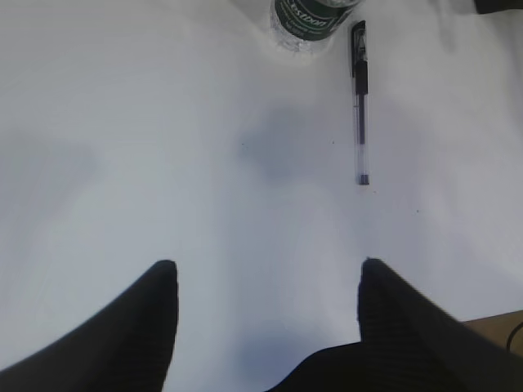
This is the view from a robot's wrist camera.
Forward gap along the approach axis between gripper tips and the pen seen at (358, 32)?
Approximately 0.298 m.

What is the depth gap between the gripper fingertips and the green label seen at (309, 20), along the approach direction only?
Approximately 0.228 m.

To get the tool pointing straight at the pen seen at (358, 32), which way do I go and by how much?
0.085 m right, then 0.068 m up.

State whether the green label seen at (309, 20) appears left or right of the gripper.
Right.

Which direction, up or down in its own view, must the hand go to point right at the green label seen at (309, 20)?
Up.

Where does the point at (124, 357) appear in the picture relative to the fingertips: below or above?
Below.

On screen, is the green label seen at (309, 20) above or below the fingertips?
Above.

